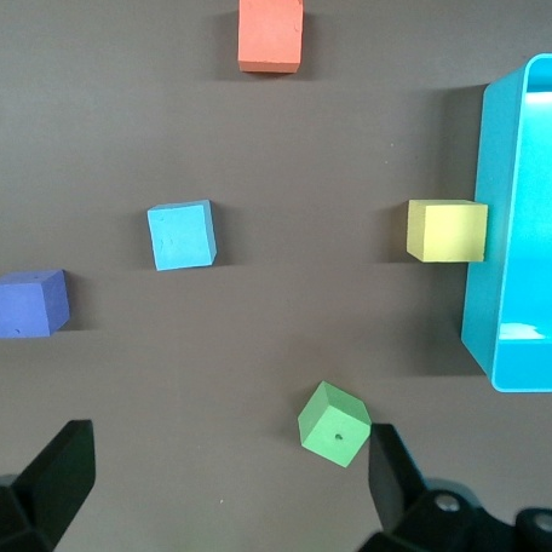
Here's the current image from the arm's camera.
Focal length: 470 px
Suppose the wrist-camera picture is spun 180 degrees. Of the block at (334, 424) or the small sky-blue foam cube at (182, 225), which ends up closer to the image's top?
=> the block
Which way would a fan aimed from the block at (334, 424) at the small sky-blue foam cube at (182, 225) push the air, right or left as seen by the camera?
=> left
If a scanner swept across the photo starting from its left edge, which would it reach first, the small sky-blue foam cube at (182, 225) or the block at (334, 424)?
=> the small sky-blue foam cube
Suppose the image is a map with north at the top. Is the block at (334, 424) north of the small sky-blue foam cube at (182, 225)?
=> no
